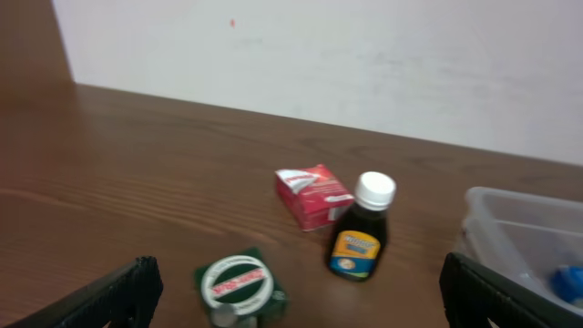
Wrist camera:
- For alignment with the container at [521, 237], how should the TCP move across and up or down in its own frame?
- right by 9.2 inches, down by 5.0 inches
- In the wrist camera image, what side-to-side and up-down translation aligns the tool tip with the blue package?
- right by 10.8 inches, down by 6.4 inches
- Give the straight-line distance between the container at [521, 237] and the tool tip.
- 12.3 inches
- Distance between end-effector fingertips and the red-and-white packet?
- 9.8 inches
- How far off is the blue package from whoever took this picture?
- 11.6 inches
